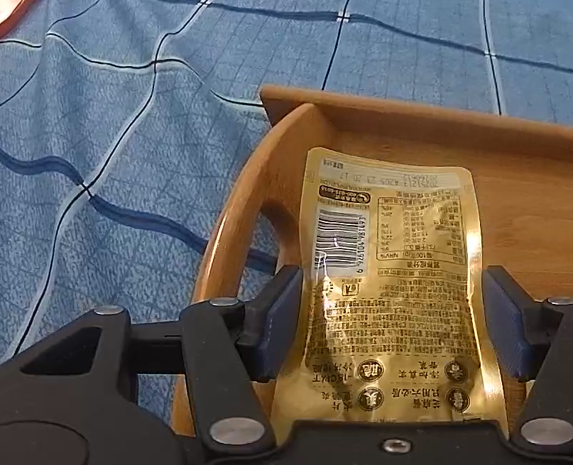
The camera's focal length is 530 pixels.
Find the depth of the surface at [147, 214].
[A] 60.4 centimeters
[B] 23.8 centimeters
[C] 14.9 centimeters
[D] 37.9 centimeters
B
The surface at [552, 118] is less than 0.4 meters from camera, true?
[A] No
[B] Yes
B
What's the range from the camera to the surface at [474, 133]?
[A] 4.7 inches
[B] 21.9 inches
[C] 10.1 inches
C
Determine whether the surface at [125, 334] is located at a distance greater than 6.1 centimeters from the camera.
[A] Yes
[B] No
A
